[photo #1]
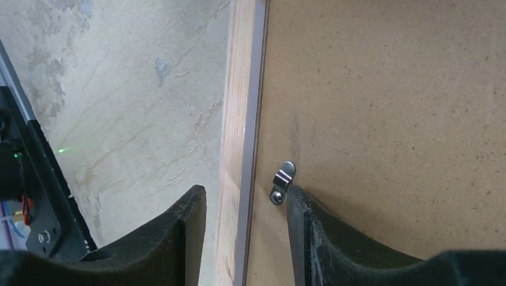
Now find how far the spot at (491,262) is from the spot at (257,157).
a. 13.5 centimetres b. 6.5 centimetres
a
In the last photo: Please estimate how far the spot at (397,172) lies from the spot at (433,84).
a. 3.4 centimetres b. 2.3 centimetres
a
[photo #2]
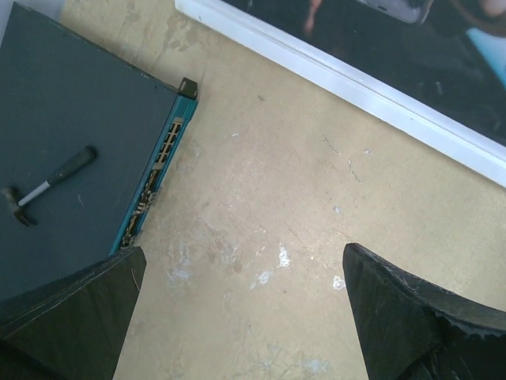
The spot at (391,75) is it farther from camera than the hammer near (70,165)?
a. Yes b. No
b
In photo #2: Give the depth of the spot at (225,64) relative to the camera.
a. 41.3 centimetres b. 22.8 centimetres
a
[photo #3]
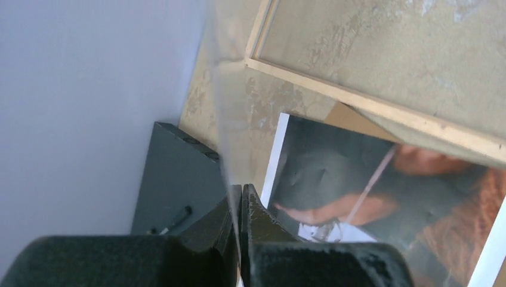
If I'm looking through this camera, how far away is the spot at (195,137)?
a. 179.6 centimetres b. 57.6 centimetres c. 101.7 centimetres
b
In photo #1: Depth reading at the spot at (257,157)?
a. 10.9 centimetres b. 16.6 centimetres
b
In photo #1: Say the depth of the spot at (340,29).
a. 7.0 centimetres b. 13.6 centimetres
b
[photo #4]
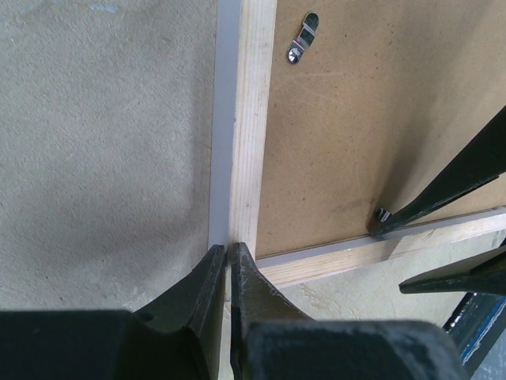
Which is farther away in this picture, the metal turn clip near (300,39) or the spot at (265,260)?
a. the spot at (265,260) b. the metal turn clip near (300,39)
a
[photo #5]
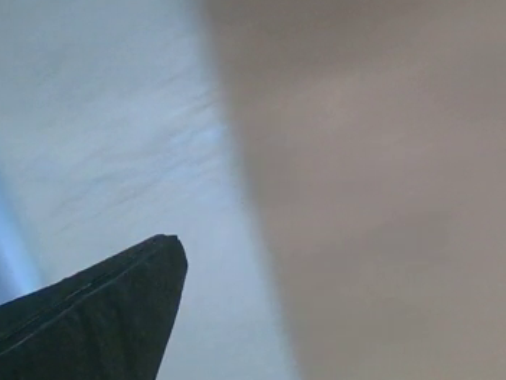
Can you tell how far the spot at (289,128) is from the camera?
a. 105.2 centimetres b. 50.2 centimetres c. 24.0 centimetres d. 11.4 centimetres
c
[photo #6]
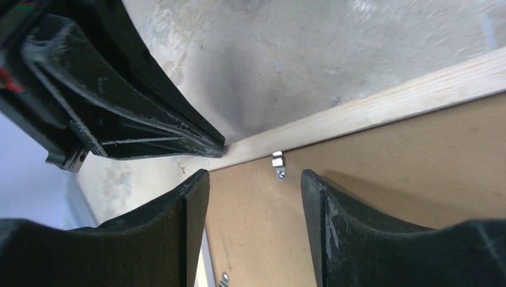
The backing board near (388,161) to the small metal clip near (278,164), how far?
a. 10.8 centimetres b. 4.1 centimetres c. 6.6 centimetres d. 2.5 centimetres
c
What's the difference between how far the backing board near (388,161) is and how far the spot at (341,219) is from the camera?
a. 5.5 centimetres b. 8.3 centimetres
a
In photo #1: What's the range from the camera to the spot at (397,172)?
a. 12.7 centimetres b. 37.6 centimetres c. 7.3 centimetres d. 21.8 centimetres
a
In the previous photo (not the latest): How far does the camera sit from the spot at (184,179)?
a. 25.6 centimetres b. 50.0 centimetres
a
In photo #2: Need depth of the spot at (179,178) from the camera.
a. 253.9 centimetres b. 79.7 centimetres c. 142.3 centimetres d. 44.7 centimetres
d
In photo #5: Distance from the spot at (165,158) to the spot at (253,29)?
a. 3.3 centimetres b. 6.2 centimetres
b
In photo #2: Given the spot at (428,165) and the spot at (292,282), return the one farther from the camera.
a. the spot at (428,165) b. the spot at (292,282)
b
